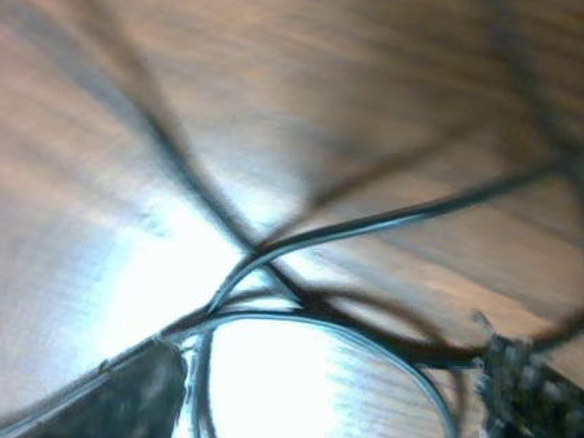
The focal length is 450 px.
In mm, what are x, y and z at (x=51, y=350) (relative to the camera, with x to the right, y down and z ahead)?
(-91, 50, 174)

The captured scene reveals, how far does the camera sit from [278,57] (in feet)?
0.447

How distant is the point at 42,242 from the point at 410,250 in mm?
129

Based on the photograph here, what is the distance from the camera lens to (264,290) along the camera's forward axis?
0.155 metres

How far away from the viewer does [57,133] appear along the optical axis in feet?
0.503

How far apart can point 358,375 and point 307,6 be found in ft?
0.399

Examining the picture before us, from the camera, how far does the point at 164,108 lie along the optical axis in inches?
5.73

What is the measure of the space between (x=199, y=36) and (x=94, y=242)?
79mm

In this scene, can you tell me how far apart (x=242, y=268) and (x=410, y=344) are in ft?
0.207

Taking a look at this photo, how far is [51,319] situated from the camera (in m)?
0.171

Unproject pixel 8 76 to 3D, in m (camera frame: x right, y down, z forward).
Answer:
(-0.092, -0.046, 0.152)

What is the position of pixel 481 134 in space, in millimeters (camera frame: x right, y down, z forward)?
(57, -25, 132)

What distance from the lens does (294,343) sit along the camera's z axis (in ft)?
0.517

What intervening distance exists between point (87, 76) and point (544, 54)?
0.458 ft

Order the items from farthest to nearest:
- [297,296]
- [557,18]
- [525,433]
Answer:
[297,296], [557,18], [525,433]

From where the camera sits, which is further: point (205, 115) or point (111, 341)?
point (111, 341)

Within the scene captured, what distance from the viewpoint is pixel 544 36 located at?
12.3 cm

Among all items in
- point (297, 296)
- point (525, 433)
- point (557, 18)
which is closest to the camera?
point (525, 433)

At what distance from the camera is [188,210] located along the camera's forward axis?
15.2 centimetres

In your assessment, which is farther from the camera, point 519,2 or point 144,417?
point 519,2

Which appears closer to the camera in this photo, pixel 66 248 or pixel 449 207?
pixel 449 207

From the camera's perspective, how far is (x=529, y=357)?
0.475 feet

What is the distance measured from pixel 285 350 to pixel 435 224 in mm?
68
